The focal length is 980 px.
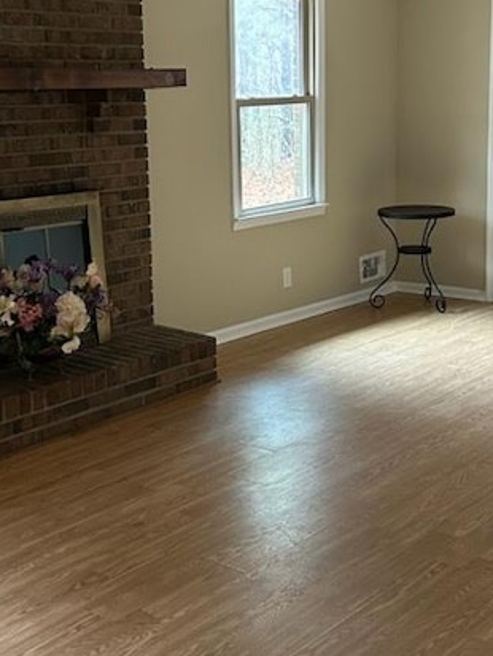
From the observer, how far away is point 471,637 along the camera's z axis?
259 cm

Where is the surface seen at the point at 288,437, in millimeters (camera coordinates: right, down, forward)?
(173, 454, 4123)

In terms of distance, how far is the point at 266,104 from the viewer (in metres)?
5.82

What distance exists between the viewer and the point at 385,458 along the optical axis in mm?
3870

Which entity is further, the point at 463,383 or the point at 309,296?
the point at 309,296

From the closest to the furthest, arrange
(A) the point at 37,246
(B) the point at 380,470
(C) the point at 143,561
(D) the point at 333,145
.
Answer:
(C) the point at 143,561 → (B) the point at 380,470 → (A) the point at 37,246 → (D) the point at 333,145

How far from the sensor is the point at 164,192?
5204 millimetres

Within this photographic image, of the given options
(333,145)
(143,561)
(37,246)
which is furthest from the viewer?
(333,145)

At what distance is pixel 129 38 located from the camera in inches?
191

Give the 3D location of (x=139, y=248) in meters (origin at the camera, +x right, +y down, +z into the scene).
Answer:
(-0.56, -0.41, 5.04)

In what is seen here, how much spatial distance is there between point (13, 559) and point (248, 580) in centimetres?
74

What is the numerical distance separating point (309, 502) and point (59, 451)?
3.63ft

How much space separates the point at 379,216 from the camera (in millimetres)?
6771

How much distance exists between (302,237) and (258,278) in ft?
1.64

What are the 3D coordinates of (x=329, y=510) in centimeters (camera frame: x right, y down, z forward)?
(28, 62, 340)

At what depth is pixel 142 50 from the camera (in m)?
4.94

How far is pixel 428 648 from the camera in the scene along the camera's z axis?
2.54m

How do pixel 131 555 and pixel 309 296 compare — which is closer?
pixel 131 555

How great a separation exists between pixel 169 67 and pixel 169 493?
2.52 m

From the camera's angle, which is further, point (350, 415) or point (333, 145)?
point (333, 145)

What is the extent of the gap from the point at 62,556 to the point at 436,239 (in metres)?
4.49

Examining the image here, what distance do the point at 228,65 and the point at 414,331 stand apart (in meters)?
1.92

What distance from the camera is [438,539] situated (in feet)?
10.4
